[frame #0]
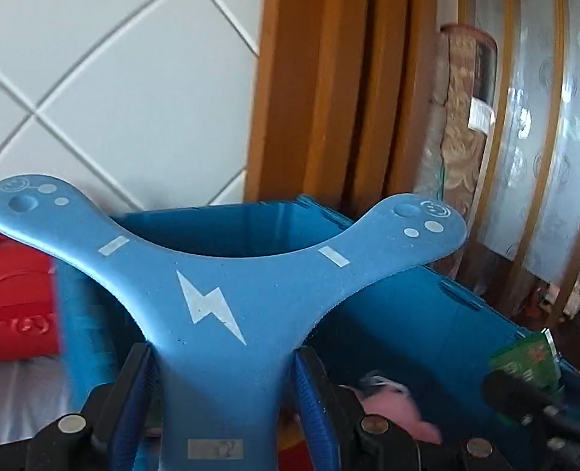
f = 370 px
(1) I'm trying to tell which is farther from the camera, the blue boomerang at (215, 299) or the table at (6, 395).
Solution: the table
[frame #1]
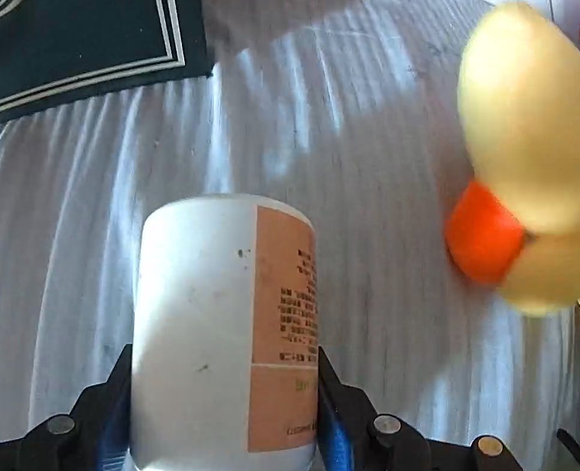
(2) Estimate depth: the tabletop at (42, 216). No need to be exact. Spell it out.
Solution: twelve centimetres
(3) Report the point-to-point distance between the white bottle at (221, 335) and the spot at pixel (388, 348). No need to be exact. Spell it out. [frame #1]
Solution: seven centimetres
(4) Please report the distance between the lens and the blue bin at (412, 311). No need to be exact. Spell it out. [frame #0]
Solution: forty-five centimetres
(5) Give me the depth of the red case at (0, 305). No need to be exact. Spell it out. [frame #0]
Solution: forty-five centimetres
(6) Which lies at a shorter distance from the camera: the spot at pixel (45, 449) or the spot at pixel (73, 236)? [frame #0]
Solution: the spot at pixel (45, 449)
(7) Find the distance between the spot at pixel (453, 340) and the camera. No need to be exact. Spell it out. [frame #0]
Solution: forty centimetres
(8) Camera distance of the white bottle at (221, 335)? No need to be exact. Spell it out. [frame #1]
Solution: eight centimetres
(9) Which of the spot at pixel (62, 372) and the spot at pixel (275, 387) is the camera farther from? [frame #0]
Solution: the spot at pixel (62, 372)
